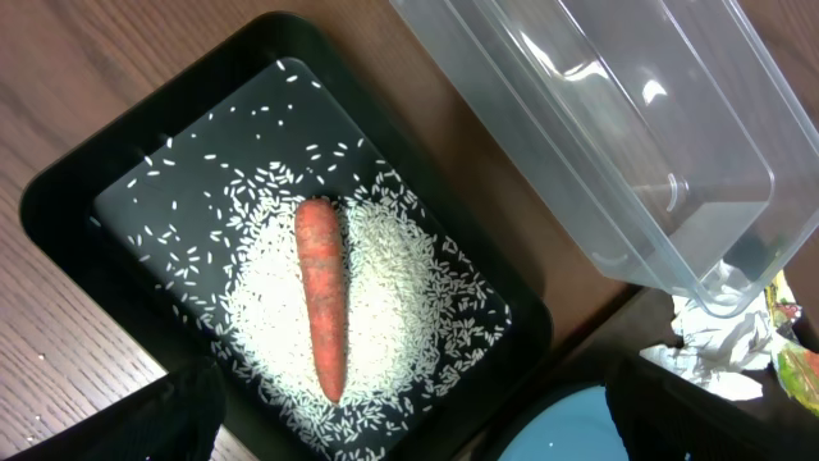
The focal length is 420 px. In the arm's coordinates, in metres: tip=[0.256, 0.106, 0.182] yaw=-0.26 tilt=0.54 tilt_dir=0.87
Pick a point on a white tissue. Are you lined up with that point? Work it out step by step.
White tissue: at (726, 347)
Spot straight below the gripper: (341, 290)
Error right in the image ~ 0.310 m
Error up in the image ~ -0.052 m
Image right, in the arm's axes = (cos(yaw), sin(yaw)) = (cos(-0.26), sin(-0.26)) = (0.966, -0.257)
Image up, in the arm's axes = (-sin(yaw), cos(yaw)) = (0.257, 0.966)
Move = error right * image right + error up * image up = 0.310 * (0.966, -0.257) + (-0.052) * (0.257, 0.966) = (0.286, -0.130) m
Goal = tip + move = (0.256, 0.106) + (0.286, -0.130) = (0.542, -0.024) m
Length of the move = sqrt(0.286**2 + (-0.130)**2) = 0.314 m
Lined up (within 0.02 m)? 0.314 >= 0.02, so no
